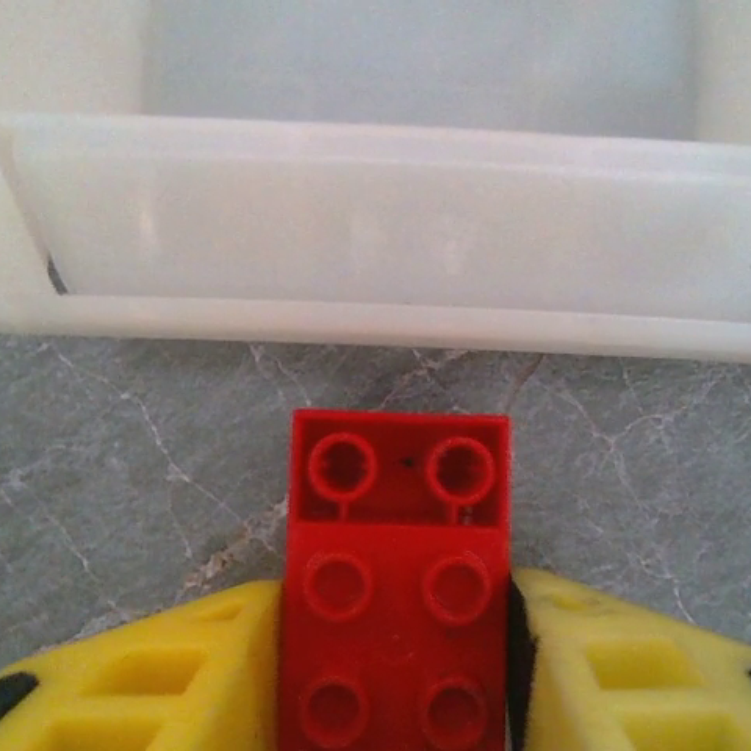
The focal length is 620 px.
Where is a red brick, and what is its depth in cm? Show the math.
Position in the image: (396, 534)
Endpoints: (285, 579), (508, 586)
Size in the image = sqrt((508 - 285)^2 + (586 - 579)^2) = 223 px
Physical size: about 3.1 cm
Depth = focal length * physical size / size in the image = 620 * 3.1 / 223 = 8.6 cm
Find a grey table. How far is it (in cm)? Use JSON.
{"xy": [57, 471], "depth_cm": 10.5}
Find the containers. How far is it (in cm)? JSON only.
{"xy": [399, 235], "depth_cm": 6.9}
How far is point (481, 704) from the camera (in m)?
0.08
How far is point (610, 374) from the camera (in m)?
0.11
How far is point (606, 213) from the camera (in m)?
0.07
